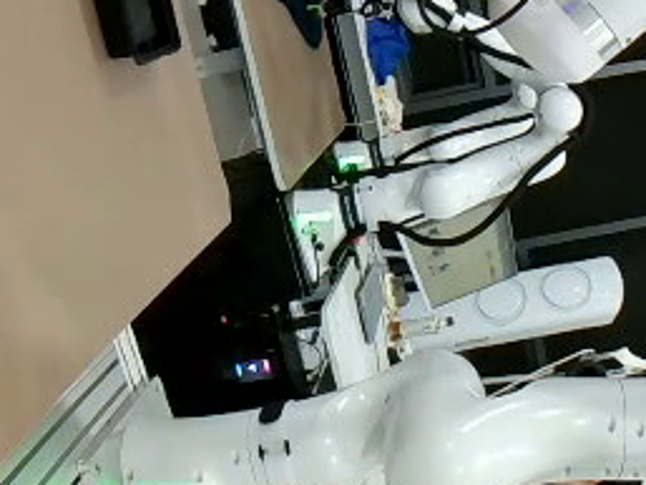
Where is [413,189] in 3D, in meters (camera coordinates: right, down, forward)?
(0.204, -0.122, 2.074)

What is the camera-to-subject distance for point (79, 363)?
62.1 cm

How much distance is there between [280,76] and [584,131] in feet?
10.018

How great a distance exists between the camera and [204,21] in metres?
4.109

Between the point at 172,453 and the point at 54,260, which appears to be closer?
the point at 54,260

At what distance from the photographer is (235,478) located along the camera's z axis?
932 mm

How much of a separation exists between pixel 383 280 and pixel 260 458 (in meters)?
1.789

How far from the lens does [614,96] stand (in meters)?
4.687

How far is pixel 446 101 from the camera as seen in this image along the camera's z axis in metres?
4.911

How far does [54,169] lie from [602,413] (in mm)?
550

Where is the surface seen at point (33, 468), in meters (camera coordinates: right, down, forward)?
(-0.269, 0.198, 0.787)

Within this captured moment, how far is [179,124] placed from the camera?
37.77 inches

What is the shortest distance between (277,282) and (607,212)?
326.6 centimetres

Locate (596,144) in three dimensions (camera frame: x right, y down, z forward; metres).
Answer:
(1.463, -0.551, 4.751)

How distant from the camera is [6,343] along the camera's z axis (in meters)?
0.534

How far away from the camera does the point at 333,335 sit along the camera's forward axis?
2.200 metres

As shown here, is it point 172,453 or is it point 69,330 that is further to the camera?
point 172,453

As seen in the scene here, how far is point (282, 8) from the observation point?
7.426 feet

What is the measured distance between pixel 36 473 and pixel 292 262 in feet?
4.008

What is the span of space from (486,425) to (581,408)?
96 mm
